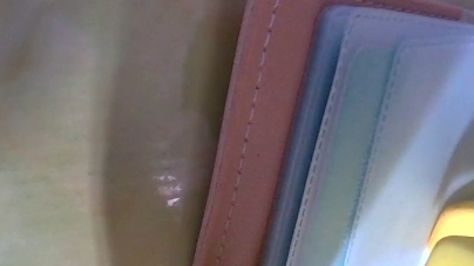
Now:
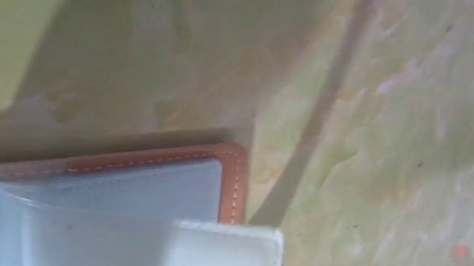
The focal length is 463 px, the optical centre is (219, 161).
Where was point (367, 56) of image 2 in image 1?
out of view
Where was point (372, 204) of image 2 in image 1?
out of view
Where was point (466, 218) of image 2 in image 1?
out of view
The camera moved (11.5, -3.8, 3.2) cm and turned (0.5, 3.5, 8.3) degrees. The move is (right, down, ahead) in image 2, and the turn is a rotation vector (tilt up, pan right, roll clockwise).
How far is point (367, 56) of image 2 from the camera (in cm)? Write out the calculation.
Same point in image 1: out of view, so can't triangulate
Depth by eye ≈ 18.9 cm
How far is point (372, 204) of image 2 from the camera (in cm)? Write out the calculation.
Same point in image 1: out of view, so can't triangulate
Depth by eye ≈ 22.5 cm
